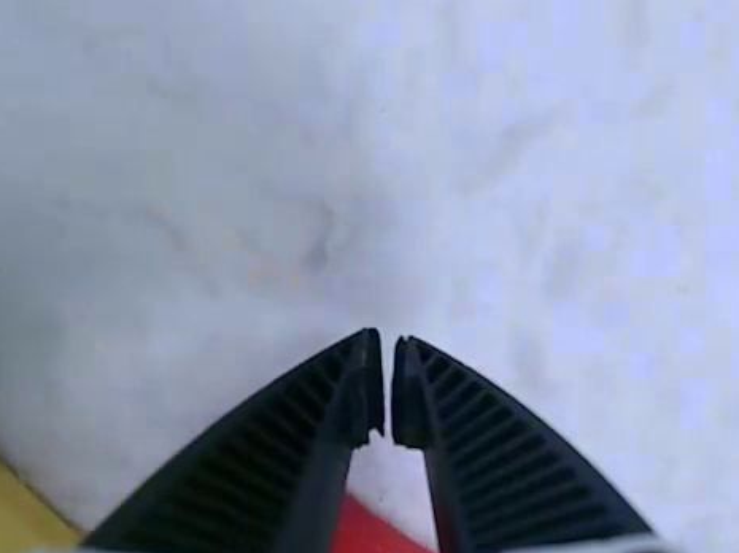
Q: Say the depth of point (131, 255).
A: Roughly 0.135 meters from the viewpoint.
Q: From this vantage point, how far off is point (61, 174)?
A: Depth: 0.131 meters.
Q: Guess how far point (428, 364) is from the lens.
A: 0.115 meters, roughly.
